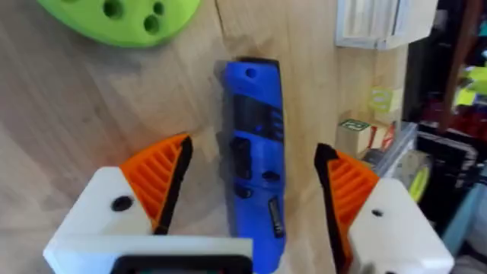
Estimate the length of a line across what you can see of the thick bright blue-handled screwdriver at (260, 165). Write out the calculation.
True span ≈ 4.2 cm
Edge pixels: (231, 167), (284, 164)
Span in pixels = √((284 − 231)² + (167 − 164)²) = 53 px
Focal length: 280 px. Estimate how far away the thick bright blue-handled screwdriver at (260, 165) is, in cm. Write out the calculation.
Distance from the camera = focal length × true span / span in pixels = 280 × 4.2 / 53 = 22.2 cm
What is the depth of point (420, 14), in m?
0.280
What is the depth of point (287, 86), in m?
0.258
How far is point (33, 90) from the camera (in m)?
0.135
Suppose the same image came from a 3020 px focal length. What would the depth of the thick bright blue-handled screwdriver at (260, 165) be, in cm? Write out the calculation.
Distance from the camera = focal length × true span / span in pixels = 3020 × 4.2 / 53 = 239.3 cm
